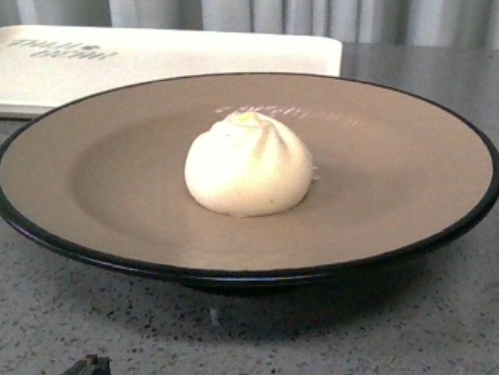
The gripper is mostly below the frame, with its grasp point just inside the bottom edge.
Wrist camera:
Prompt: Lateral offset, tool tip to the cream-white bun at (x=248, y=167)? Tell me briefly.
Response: It's 26 millimeters left.

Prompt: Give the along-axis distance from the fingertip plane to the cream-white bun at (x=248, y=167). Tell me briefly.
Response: About 154 millimeters.

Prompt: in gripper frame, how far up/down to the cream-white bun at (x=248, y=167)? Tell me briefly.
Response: It's 27 millimeters down.

